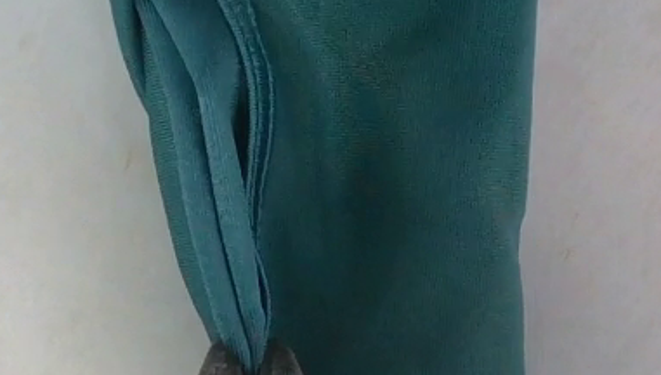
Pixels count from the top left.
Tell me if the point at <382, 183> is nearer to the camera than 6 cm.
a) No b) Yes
a
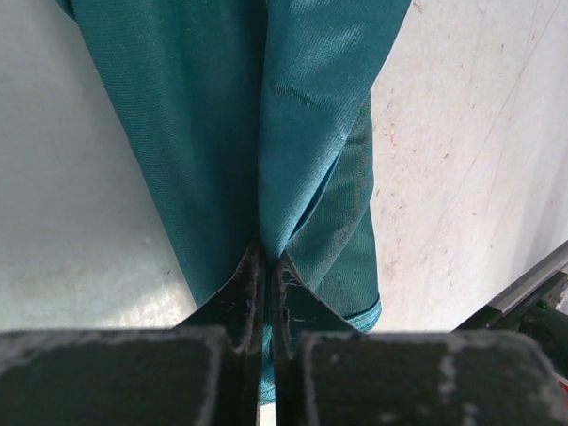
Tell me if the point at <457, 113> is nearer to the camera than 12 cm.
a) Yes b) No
b
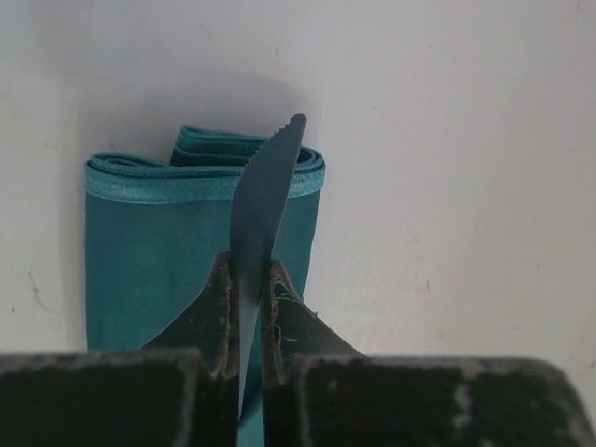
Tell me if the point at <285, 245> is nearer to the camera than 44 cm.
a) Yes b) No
a
